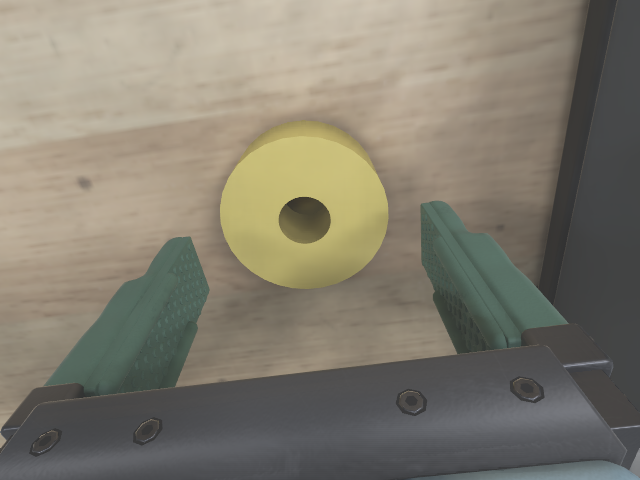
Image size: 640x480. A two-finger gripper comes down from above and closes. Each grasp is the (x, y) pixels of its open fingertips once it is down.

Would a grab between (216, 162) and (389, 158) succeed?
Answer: Yes

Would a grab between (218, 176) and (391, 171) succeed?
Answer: Yes

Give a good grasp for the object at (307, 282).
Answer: [[220, 180], [390, 193]]

